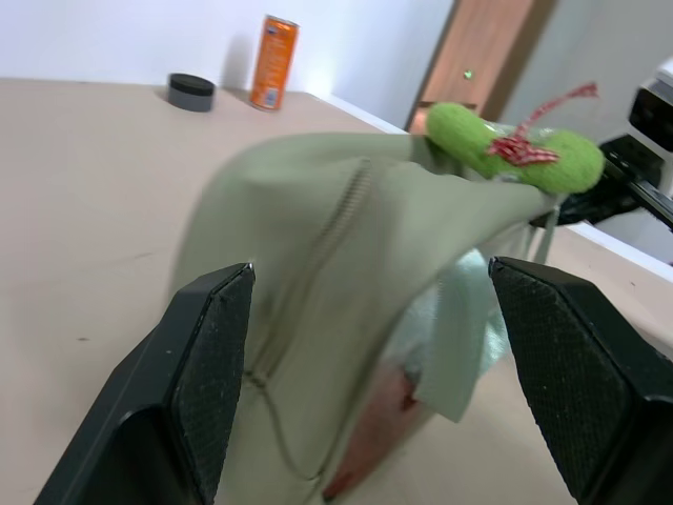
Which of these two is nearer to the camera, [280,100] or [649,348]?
[649,348]

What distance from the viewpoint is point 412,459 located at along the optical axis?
217 millimetres

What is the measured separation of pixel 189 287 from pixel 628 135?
32.5cm

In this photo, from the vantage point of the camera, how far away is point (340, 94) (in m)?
0.955

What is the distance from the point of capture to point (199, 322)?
0.071 meters

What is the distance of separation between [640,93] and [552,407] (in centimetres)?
28.2

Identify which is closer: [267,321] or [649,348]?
[649,348]

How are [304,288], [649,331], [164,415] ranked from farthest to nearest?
1. [649,331]
2. [304,288]
3. [164,415]

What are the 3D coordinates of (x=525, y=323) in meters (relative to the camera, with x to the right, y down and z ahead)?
(0.039, 0.014, 0.085)

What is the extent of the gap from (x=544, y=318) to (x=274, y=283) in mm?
79

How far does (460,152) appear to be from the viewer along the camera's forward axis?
186mm

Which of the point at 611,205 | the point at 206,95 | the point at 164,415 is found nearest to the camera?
the point at 164,415

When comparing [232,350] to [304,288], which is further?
[304,288]

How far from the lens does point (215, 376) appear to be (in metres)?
0.072

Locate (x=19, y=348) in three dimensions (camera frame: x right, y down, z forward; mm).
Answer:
(-161, 47, 202)

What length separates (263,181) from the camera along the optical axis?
13.4 centimetres

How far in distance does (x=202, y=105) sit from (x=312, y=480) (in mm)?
559

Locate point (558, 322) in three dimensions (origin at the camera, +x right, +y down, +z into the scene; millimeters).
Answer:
(40, 12, 74)

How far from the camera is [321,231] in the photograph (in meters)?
0.125

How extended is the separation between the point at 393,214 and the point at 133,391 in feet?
0.256

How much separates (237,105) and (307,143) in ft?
1.841

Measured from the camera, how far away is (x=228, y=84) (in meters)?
0.711

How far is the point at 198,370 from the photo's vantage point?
65mm
